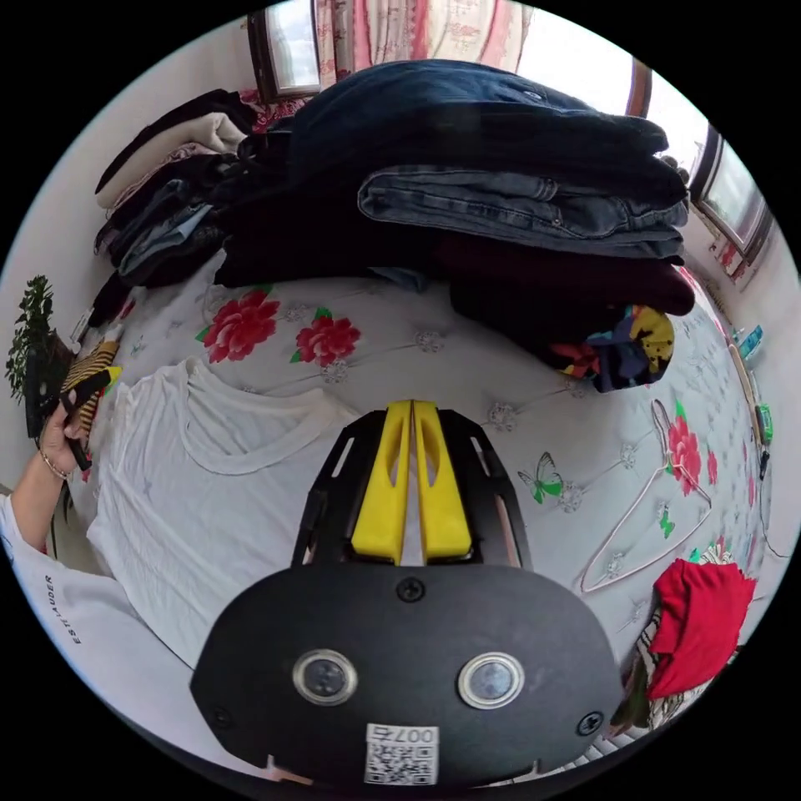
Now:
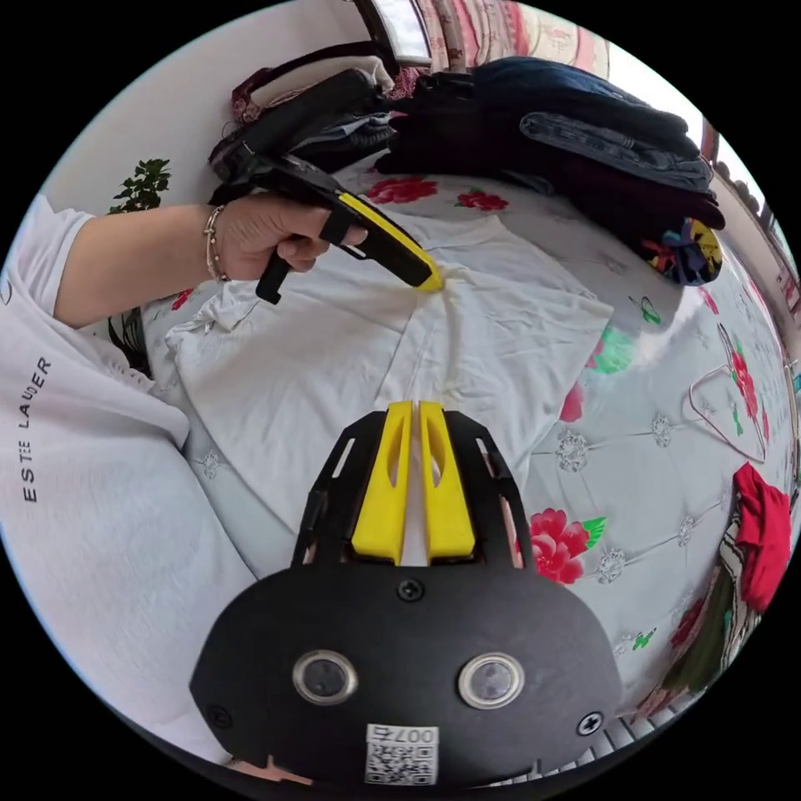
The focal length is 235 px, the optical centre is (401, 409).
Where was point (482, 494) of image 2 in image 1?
on the gripper
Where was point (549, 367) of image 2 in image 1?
hidden
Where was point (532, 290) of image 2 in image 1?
hidden
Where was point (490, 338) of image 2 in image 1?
hidden
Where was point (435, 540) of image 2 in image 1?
on the gripper
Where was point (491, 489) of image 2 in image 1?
on the gripper
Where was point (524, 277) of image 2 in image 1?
hidden
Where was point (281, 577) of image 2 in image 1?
on the gripper
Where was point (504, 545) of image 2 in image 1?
on the gripper
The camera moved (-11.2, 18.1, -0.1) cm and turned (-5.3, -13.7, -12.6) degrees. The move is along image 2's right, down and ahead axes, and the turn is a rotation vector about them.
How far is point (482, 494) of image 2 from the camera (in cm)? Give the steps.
Match in image 1: it moves with the camera, so can't triangulate
Depth: about 7.0 cm
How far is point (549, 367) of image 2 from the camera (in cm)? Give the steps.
Match in image 1: hidden, so can't triangulate
Depth: about 15.3 cm
